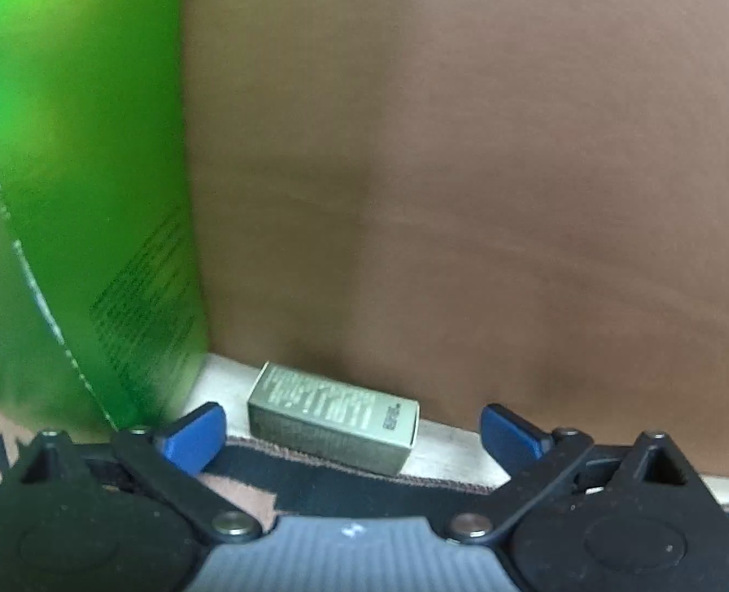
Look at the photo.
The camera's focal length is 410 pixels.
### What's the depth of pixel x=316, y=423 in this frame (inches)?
5.2 inches

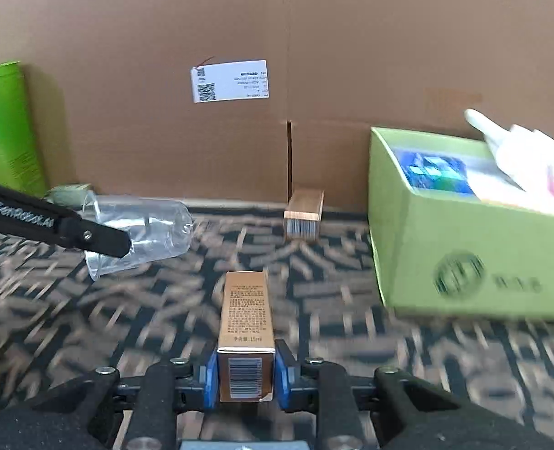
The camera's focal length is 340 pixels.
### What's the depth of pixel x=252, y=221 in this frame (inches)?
13.3 inches

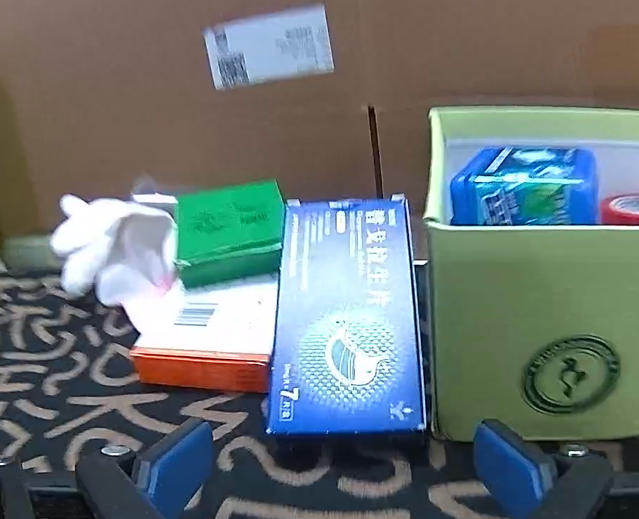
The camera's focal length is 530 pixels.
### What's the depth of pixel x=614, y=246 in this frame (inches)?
5.3 inches

